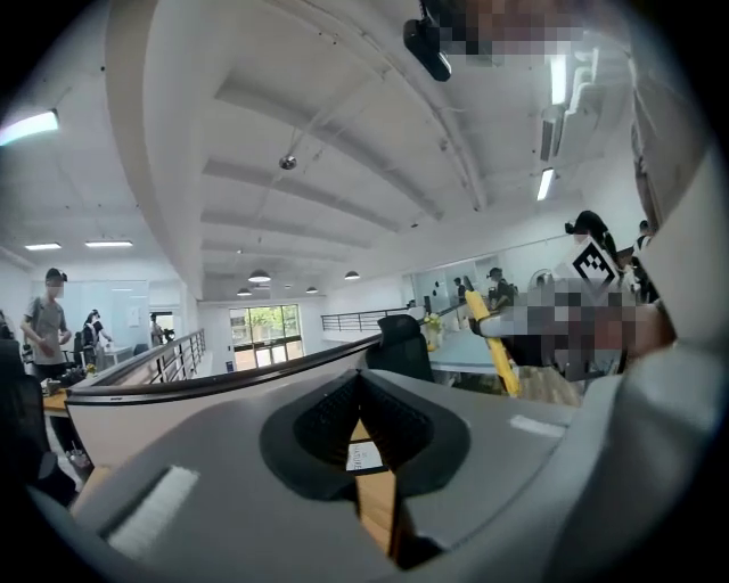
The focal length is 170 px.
I want to know how far point (386,146) is from the camera. Use feet.
7.5 ft.

I want to know how far point (283,343) is from the camera. Use feet.
20.3 ft.

I want to know how far point (288,148) is from the camera. Use feet.
6.9 ft.

